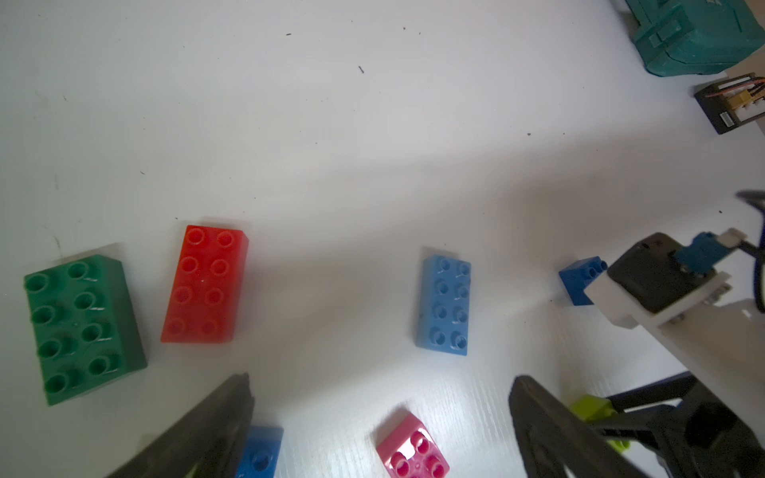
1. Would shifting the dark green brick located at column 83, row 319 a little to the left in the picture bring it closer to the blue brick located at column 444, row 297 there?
no
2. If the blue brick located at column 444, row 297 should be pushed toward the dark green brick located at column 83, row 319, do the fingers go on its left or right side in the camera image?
right
